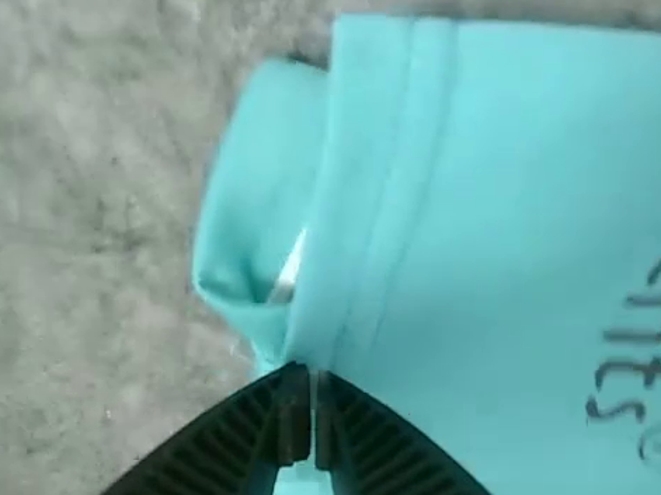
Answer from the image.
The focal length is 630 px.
The distance between the lens and the spot at (493, 428) is 14 centimetres.
The distance between the lens and the spot at (392, 488) is 9 centimetres.
The distance between the lens and the teal shirt seen at (524, 223) is 12 centimetres.
The distance between the lens and the spot at (573, 140) is 12 centimetres.
The distance between the lens and the spot at (101, 53) is 12 centimetres.
The distance between the lens and the spot at (459, 118) is 12 centimetres.
The depth of the spot at (431, 352) is 14 centimetres.
From where the picture was taken, the spot at (264, 233) is about 13 centimetres away.
